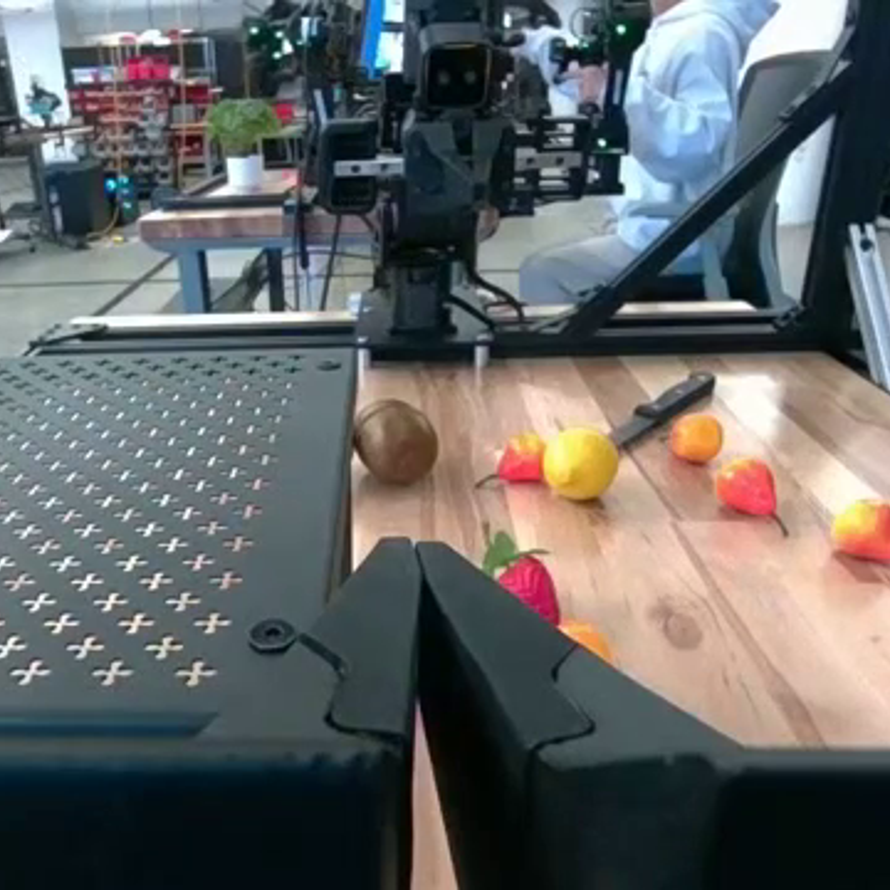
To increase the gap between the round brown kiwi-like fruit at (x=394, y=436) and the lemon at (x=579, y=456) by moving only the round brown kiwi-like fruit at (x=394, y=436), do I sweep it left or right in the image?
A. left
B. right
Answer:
A.
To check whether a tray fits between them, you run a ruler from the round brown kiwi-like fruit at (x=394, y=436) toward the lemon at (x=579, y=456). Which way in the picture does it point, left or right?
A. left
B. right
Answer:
B.
